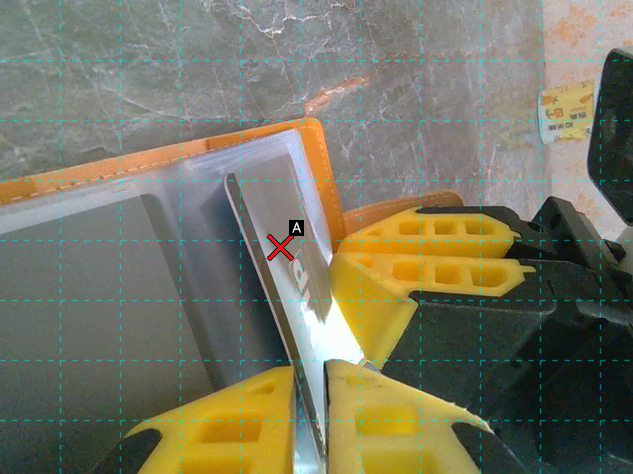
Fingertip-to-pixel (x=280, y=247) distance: 4 cm.
